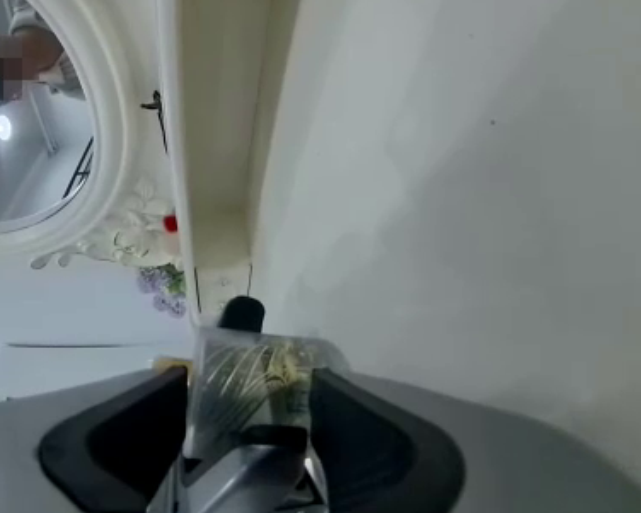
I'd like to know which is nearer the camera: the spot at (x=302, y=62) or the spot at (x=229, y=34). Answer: The spot at (x=302, y=62)
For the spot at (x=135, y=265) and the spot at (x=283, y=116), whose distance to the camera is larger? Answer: The spot at (x=135, y=265)
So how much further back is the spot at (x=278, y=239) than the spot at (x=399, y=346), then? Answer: 0.126 m
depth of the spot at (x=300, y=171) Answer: 0.169 m
